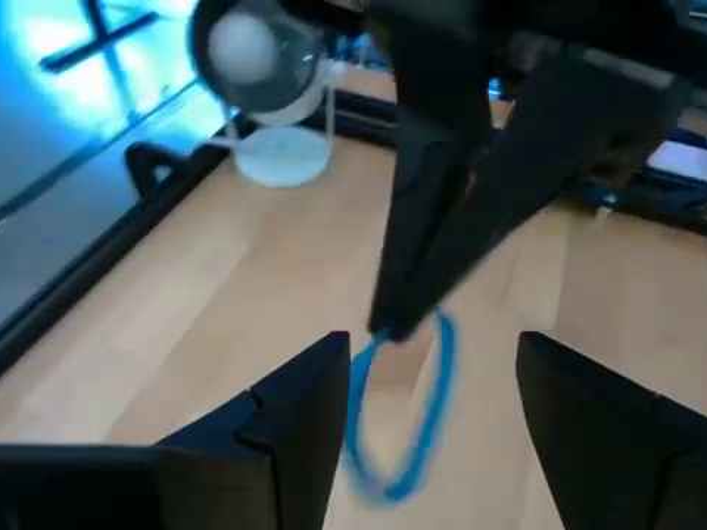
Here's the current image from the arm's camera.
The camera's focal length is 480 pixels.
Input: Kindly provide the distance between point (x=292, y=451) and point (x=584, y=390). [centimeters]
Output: Best guess: 4.6cm.
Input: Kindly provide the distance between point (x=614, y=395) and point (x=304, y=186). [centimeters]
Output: Best guess: 47.1cm.
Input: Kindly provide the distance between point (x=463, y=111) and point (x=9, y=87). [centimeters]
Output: Best guess: 292.4cm.
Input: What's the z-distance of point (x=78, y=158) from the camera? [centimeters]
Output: It's roughly 200.0cm from the lens.
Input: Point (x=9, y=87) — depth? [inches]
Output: It's 92.9in away.
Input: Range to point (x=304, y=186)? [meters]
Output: 0.520m or so.
